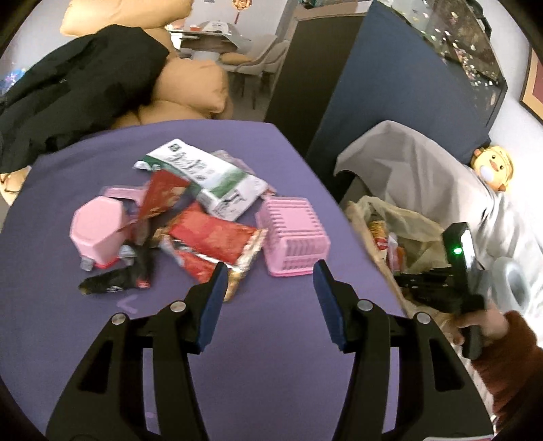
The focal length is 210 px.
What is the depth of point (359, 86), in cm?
36.7
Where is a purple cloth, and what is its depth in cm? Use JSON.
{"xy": [270, 377], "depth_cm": 12.4}
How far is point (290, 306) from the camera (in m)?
0.171
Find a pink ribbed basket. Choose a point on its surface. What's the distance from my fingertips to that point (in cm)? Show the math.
Where the fingertips would meet: pixel (268, 270), depth ≈ 13.1 cm
Pink ribbed basket: pixel (297, 241), depth ≈ 17.7 cm
Ahead = object depth − fingertip depth = 17.7 − 13.1 = 4.6 cm
Right of the fingertips ≈ 2.4 cm
Down from the fingertips ≈ -1.4 cm
Distance = √(ahead² + right² + down²) = √(4.6² + 2.4² + (-1.4)²) = 5.4 cm
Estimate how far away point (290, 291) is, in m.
0.182
